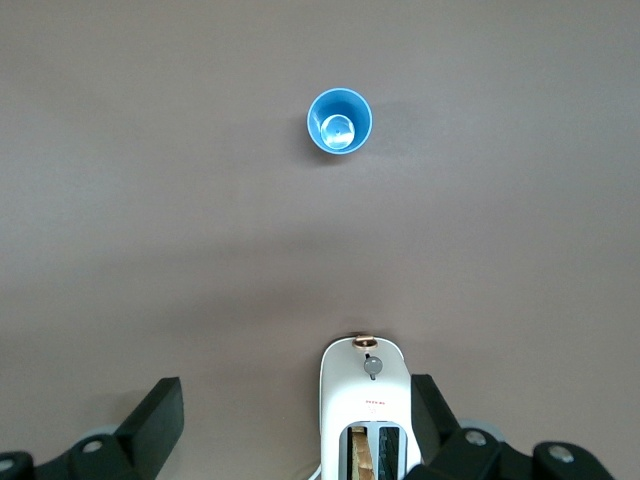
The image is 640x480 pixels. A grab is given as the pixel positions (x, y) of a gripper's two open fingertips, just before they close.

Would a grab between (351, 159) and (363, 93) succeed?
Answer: Yes

